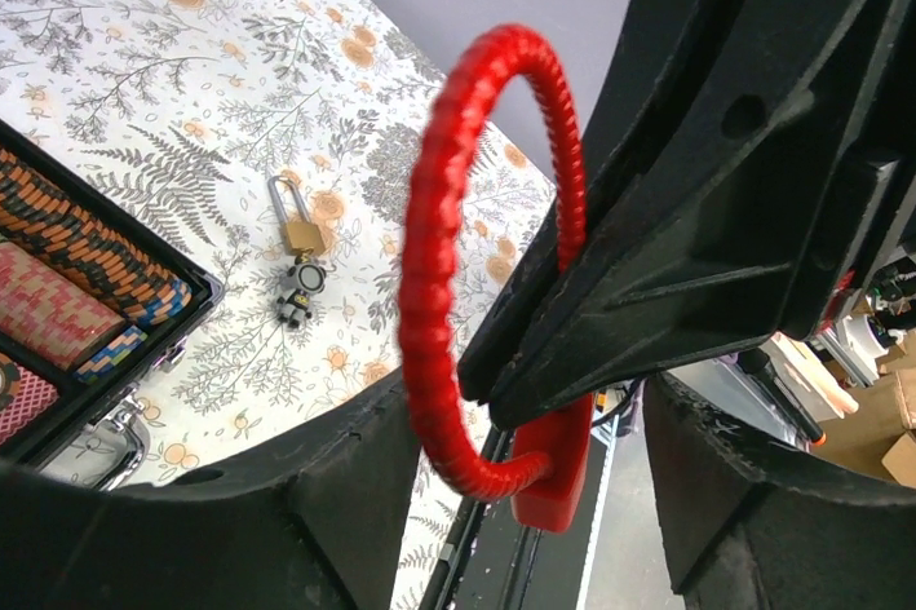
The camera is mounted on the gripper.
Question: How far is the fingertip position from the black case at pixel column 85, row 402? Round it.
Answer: about 11in

